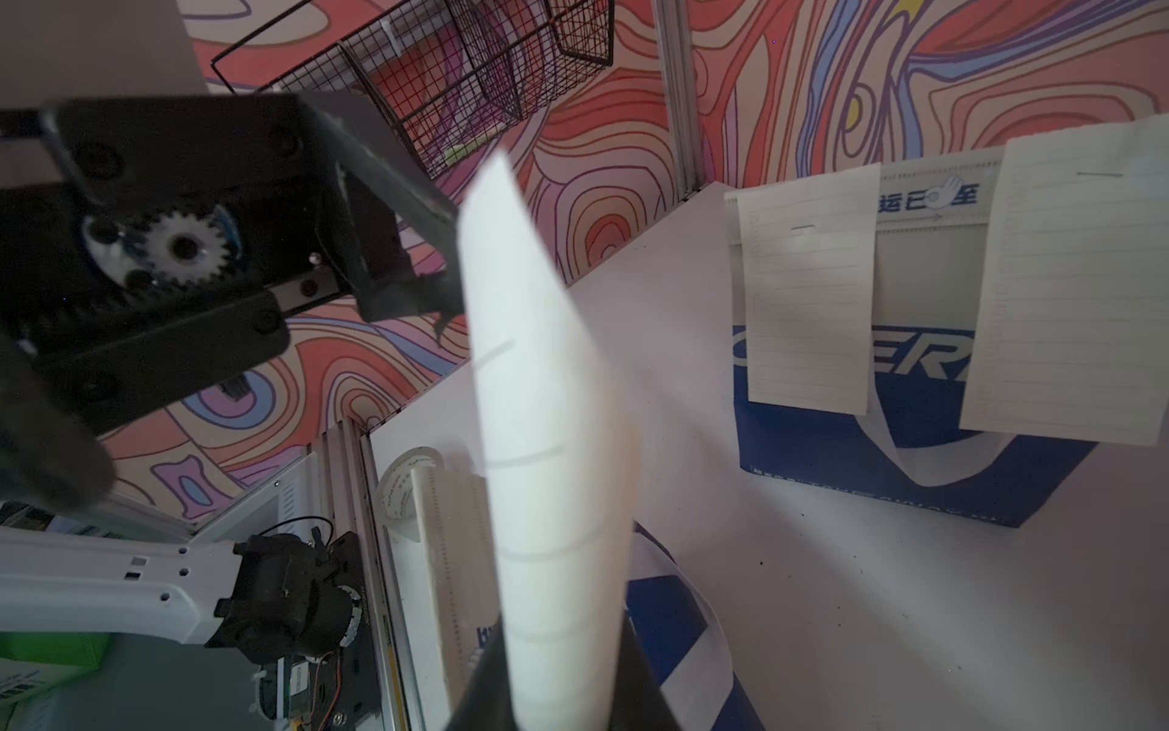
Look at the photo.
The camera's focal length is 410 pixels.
**Question:** depth from camera for the white lined receipt @ 810,219
Answer in mm. Just the number.
**Answer:** 248

**Question:** Can u tell how long the white lined receipt @ 810,219 is
Answer in mm. Just the number.
**Answer:** 141

